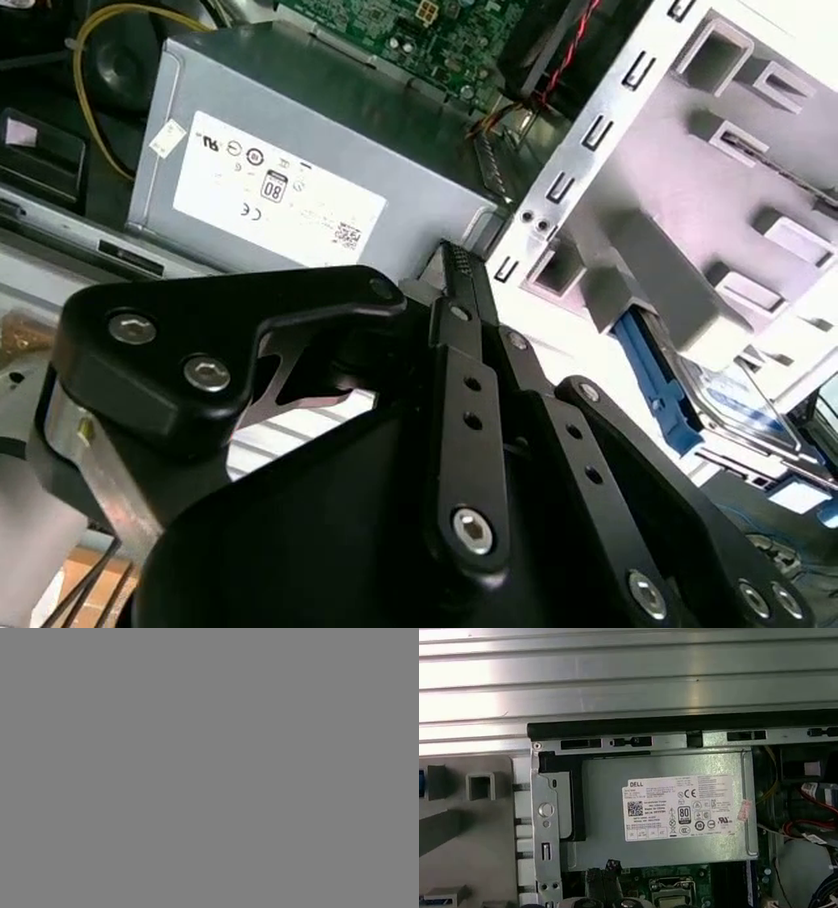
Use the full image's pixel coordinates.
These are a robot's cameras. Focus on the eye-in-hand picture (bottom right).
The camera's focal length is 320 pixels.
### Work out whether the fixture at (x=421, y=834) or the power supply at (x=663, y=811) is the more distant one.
The fixture

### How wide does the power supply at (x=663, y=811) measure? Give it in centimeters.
10.9 centimeters

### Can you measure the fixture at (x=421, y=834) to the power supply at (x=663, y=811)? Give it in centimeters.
20.2 centimeters

